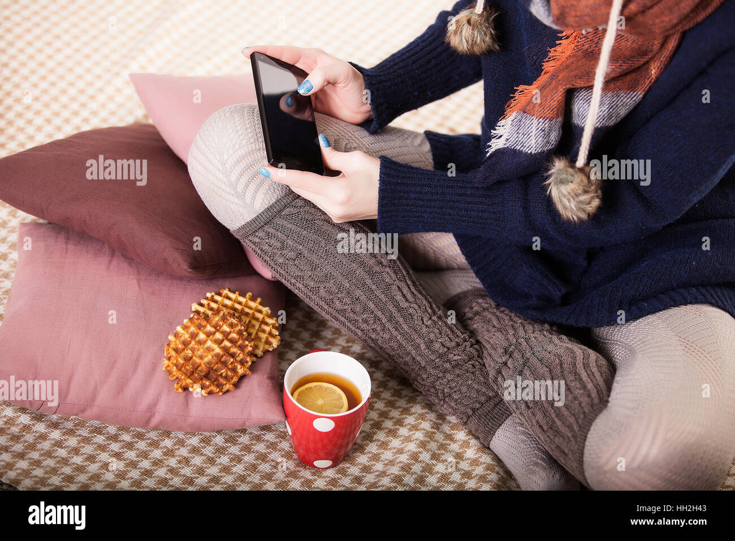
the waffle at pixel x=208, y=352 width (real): 0.090 meters.
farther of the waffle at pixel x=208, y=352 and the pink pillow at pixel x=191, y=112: The pink pillow.
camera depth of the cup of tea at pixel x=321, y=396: 0.728 meters.
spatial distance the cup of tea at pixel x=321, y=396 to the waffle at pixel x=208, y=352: 0.126 meters.
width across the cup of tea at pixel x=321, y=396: 0.079 meters.
